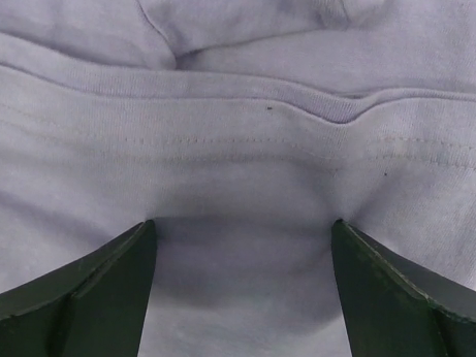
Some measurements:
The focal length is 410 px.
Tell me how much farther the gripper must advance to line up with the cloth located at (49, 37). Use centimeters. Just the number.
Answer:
3.9
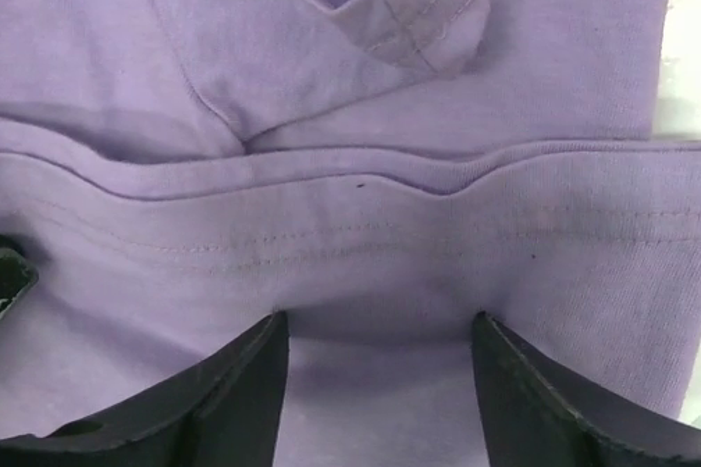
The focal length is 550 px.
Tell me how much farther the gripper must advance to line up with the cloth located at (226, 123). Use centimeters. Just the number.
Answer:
3.1
